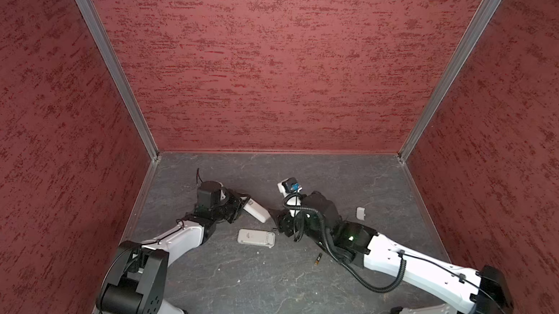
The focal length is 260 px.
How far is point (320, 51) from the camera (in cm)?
89.4
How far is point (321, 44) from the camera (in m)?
0.877
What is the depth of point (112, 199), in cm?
94.6
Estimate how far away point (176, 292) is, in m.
0.837
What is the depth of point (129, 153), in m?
1.057
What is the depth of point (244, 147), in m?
1.260
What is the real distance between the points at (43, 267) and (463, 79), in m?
1.393
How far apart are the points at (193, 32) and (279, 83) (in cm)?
33.2
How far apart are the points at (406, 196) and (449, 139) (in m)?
0.267
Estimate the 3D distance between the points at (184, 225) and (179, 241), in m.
0.067
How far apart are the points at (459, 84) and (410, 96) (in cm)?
16.2
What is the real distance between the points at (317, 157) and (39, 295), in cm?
106.1
